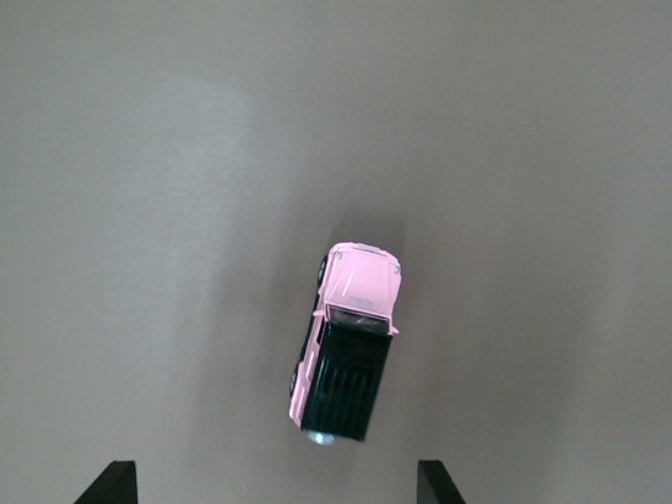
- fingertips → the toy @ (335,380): 130 millimeters
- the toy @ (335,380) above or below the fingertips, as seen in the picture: above
